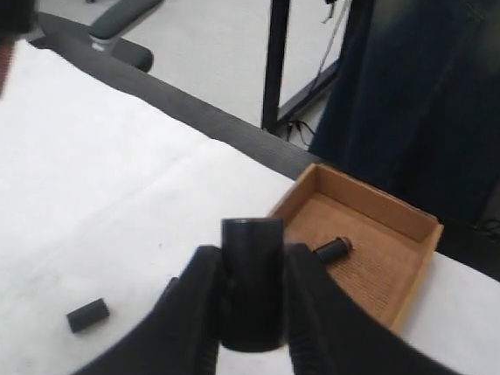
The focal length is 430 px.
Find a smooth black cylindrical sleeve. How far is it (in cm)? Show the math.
Pixel: (253, 282)
Opposite edges: (250, 218), (250, 352)
Size in the image = 352 - 218 = 134 px
True size ≈ 3.2 cm
Distance from the camera = focal length · true size / size in the image = 430 · 3.2 / 134 = 10.3 cm
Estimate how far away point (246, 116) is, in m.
1.827
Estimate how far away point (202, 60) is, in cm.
215.3
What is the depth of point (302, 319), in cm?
8.9
